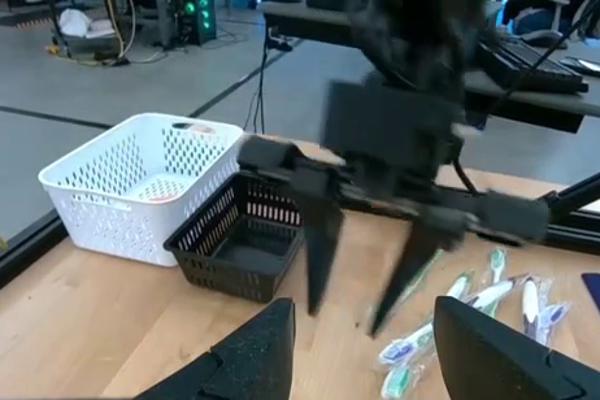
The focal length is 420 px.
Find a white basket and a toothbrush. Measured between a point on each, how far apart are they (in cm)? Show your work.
White basket: at (127, 186), depth ≈ 52.5 cm
Toothbrush: at (496, 255), depth ≈ 47.2 cm
Difference in the image plane ≈ 44.8 cm
Depth difference = 52.5 − 47.2 = 5.3 cm
Total distance = √(difference in the image plane² + depth difference²) = √(44.8² + 5.3²) = 45.1 cm
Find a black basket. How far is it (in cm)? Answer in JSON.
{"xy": [234, 246], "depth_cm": 46.7}
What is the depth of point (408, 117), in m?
0.185
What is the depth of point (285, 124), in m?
2.761
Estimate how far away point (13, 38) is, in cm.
415.5
